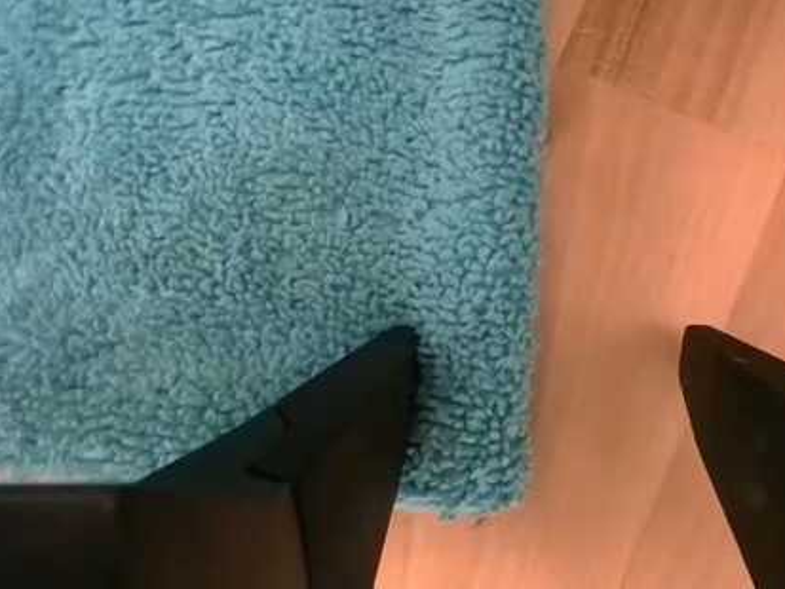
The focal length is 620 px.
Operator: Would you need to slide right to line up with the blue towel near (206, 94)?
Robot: No
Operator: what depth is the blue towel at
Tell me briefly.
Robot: The blue towel sits about 11.1 centimetres away.
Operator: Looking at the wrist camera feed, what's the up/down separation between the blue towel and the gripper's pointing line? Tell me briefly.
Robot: The blue towel is 4.5 centimetres up.
